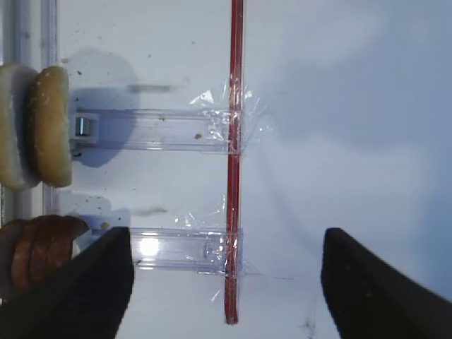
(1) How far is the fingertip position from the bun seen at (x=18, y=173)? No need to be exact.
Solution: 0.17 metres
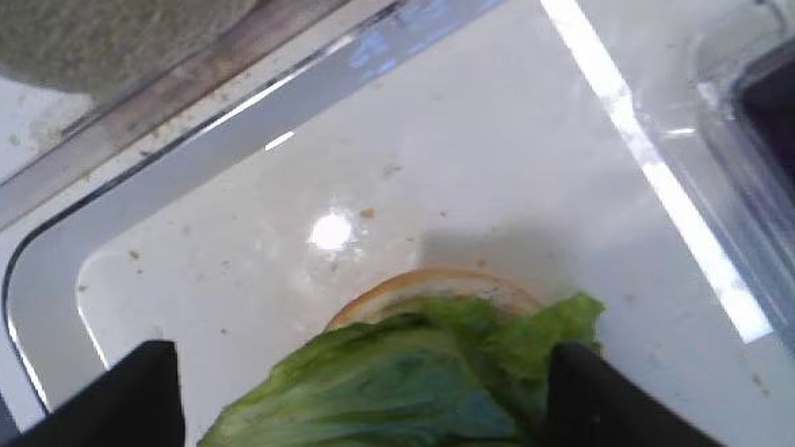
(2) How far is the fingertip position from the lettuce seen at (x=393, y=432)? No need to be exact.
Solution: 0.05 metres
